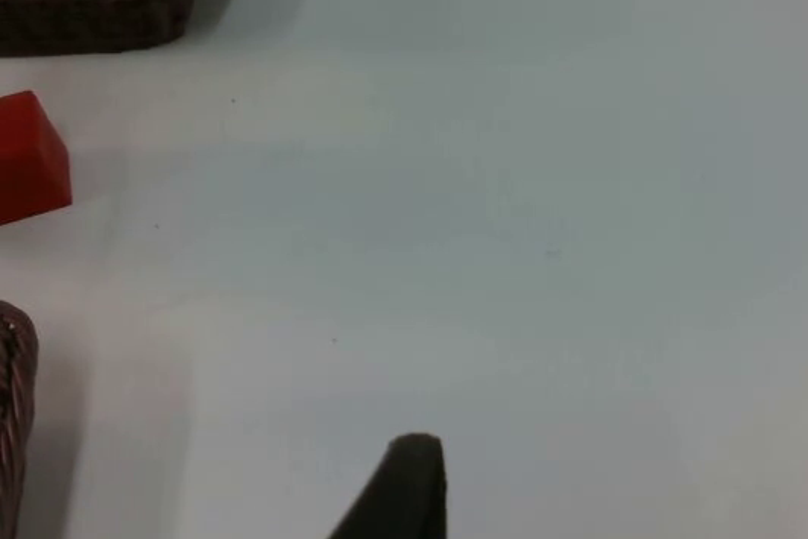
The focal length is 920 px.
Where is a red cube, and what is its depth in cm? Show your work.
Location: (35, 164)
Edges: (35, 96), (35, 214)
Span in the image = 214 - 96 = 118 px
Real span ~ 6.6 cm
Depth = focal length * real span / span in the image = 920 * 6.6 / 118 = 51.5 cm
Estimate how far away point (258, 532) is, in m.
0.40
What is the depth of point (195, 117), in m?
0.58
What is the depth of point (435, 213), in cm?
51.7
